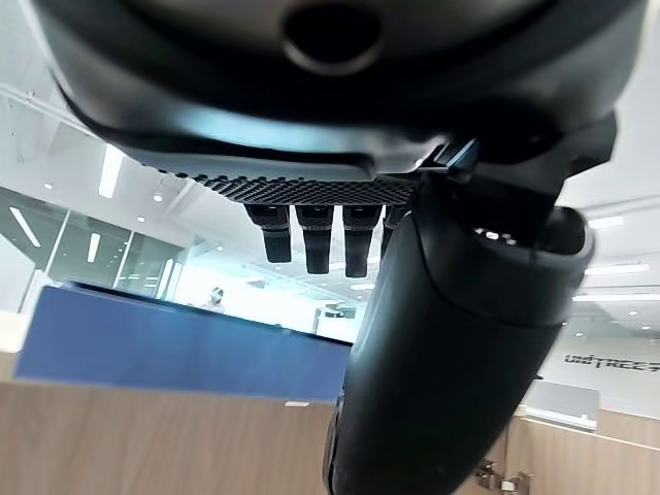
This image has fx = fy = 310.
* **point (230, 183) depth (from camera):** 7.9 centimeters
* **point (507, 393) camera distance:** 6.1 centimeters
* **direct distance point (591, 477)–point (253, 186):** 73.1 centimeters
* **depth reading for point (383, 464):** 7.6 centimeters
